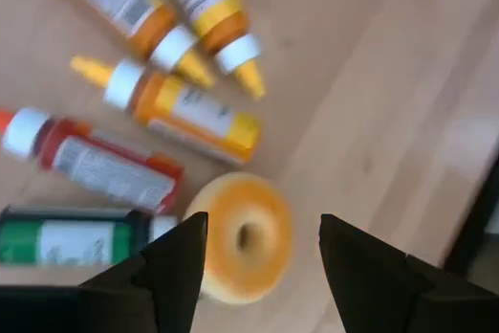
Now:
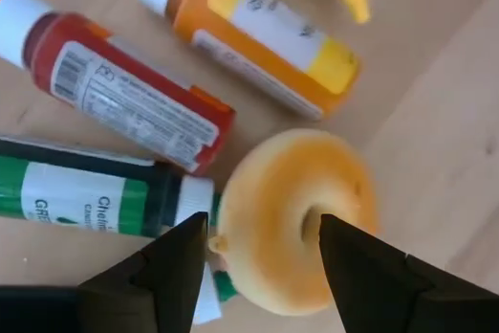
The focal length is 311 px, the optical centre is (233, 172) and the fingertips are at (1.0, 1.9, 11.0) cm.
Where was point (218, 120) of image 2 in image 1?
[173, 174]
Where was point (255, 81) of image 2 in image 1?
[194, 148]
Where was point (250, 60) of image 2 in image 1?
[189, 135]
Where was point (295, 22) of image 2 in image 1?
[214, 107]
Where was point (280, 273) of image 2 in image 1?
[227, 271]
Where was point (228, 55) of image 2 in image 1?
[174, 133]
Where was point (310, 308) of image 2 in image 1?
[256, 294]
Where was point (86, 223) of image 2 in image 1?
[86, 260]
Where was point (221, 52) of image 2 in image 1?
[168, 131]
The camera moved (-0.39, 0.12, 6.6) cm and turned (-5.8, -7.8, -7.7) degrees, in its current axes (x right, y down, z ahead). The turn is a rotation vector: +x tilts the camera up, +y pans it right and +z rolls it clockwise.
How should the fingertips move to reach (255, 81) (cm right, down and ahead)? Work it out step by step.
In image 1: (194, 148)
Lens distortion: small
Corrected for the turn = (194, 148) rotated by (5.8, 7.8, 7.7) degrees = (242, 114)
Parallax in y = 114 - 81 = 33 px
Pixels from centre = 114 - 172 = -58 px
Depth = (focal length * move down - pixels from centre * move ahead) / parallax = (311 * 0.12 - (-58) * 6.6) / 33 = (37.32 - (-382.8)) / 33 = 420.12 / 33 = 12.7 cm
Right of the camera = (x - centre x) * depth / focal length = (255 - 233) * 12.7 / 311 = 0.9 cm
Down from the camera = (y - centre y) * depth / focal length = (81 - 172) * 12.7 / 311 = -3.7 cm
From the fingertips = (right, down, depth) - fingertips = (0.9, -3.7, 12.7) - (1.0, 1.9, 11.0) = (-0.1, -5.6, 1.7) cm
Between the fingers? no
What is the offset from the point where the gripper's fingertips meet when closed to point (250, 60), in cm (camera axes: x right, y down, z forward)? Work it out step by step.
In image 1: (189, 135)
Lens distortion: small
Corrected for the turn = (189, 135) rotated by (5.8, 7.8, 7.7) degrees = (239, 100)
Parallax in y = 100 - 60 = 40 px
Pixels from centre = 100 - 172 = -72 px
Depth = (focal length * move down - pixels from centre * move ahead) / parallax = (311 * 0.12 - (-72) * 6.6) / 40 = (37.32 - (-475.2)) / 40 = 512.52 / 40 = 12.8 cm
Right of the camera = (x - centre x) * depth / focal length = (250 - 233) * 12.8 / 311 = 0.7 cm
Down from the camera = (y - centre y) * depth / focal length = (60 - 172) * 12.8 / 311 = -4.6 cm
From the fingertips = (right, down, depth) - fingertips = (0.7, -4.6, 12.8) - (1.0, 1.9, 11.0) = (-0.3, -6.5, 1.8) cm
Between the fingers? no
